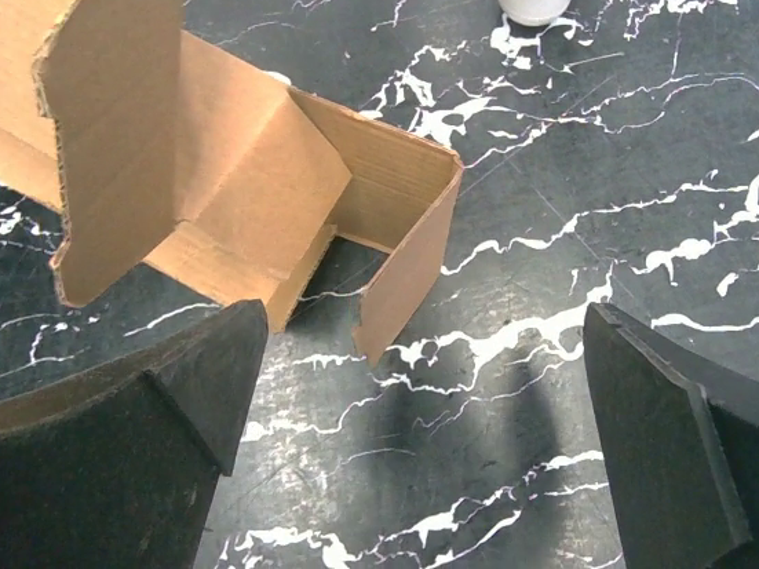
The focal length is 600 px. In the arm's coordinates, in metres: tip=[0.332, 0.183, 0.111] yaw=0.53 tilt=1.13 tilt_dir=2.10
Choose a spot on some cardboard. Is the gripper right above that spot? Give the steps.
Cardboard: pixel (204, 170)
Spot straight below the gripper: (430, 349)
Gap right in the image ≈ -0.057 m
Gap up in the image ≈ 0.039 m
Image right, in the arm's axes = (cos(yaw), sin(yaw)) = (cos(0.53), sin(0.53)) = (0.863, 0.506)
Image up, in the arm's axes = (-sin(yaw), cos(yaw)) = (-0.506, 0.863)
Move = gap right × image right + gap up × image up = -0.057 × (0.863, 0.506) + 0.039 × (-0.506, 0.863) = (-0.069, 0.005) m
New position = tip + move = (0.332, 0.183) + (-0.069, 0.005) = (0.263, 0.188) m
Length of the move = √((-0.069)² + 0.005²) = 0.069 m
Lined up (within 0.02 m)? 0.069 ≥ 0.02, so no
